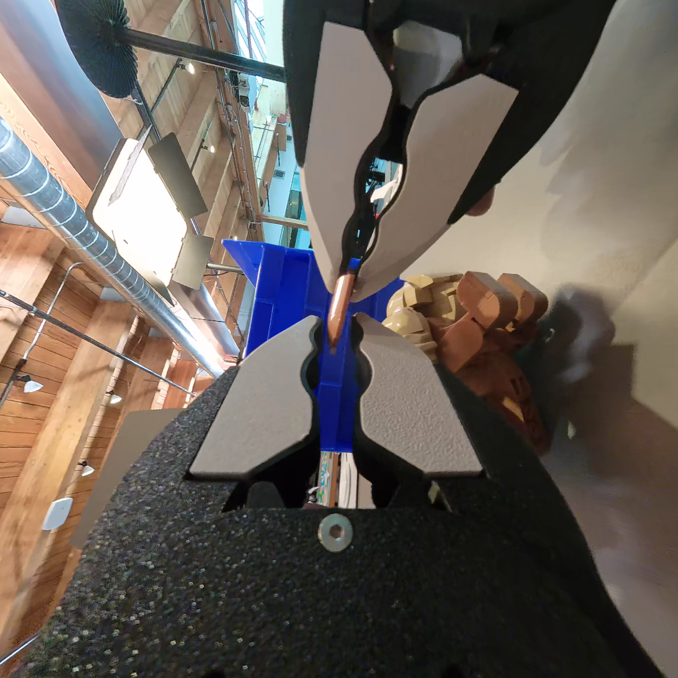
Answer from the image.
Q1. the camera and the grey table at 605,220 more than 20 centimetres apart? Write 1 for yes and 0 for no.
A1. 0

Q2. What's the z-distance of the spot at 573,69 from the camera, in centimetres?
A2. 8.1 centimetres

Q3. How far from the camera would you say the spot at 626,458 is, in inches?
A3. 4.0 inches

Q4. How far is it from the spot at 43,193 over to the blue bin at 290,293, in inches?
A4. 94.3 inches

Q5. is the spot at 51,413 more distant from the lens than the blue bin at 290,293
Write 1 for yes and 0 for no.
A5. 1

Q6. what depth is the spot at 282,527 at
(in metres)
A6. 0.051 metres

